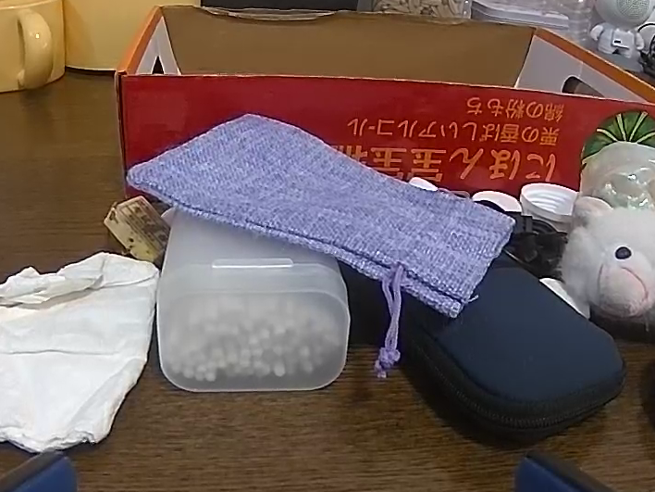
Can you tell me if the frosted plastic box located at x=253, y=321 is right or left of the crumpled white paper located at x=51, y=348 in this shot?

right

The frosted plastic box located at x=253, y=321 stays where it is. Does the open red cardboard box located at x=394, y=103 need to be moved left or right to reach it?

left

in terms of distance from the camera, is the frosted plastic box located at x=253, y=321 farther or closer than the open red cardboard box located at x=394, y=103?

closer

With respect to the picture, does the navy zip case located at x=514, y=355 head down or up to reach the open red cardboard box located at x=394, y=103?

up

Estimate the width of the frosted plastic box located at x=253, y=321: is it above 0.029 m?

yep

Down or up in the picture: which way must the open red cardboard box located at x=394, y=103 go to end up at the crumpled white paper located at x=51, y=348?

down

